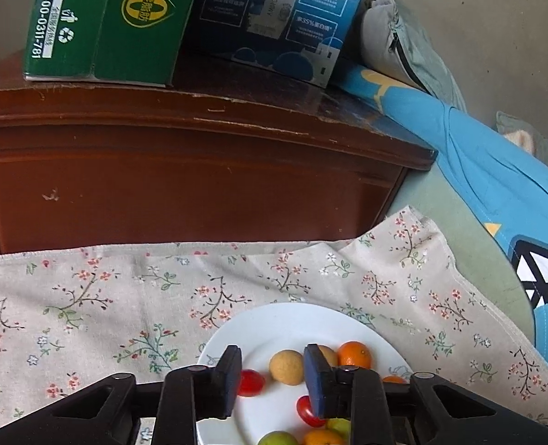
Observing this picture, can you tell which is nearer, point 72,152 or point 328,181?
point 72,152

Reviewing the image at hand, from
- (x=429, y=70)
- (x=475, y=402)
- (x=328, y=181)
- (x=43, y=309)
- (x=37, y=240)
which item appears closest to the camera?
(x=475, y=402)

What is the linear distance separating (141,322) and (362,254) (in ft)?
0.93

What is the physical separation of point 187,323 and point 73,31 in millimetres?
247

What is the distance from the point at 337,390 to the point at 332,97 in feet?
1.34

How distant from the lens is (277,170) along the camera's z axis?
32.8 cm

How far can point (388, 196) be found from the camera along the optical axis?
0.42m

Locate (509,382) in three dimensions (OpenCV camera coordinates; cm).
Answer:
(24.3, 15.3, 26.1)

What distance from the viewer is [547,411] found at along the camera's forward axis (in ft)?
0.71

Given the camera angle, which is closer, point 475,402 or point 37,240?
point 475,402

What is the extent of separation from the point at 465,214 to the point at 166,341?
1.084ft

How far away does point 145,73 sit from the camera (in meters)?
0.22

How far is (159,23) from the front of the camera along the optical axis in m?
0.20

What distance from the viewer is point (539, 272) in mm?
255

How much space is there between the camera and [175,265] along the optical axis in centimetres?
31.1

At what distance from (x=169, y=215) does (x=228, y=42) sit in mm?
306

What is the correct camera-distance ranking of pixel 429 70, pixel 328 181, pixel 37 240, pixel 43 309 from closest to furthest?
pixel 43 309 → pixel 37 240 → pixel 328 181 → pixel 429 70

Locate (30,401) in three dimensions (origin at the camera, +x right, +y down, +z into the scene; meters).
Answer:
(-0.171, 0.116, 0.168)

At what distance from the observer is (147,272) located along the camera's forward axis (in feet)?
0.97

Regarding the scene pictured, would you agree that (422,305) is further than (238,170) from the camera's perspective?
Yes

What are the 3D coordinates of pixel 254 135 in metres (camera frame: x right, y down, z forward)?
(-0.016, -0.072, 0.277)

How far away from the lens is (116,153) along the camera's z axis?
0.828 feet

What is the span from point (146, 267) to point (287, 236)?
16.5 cm
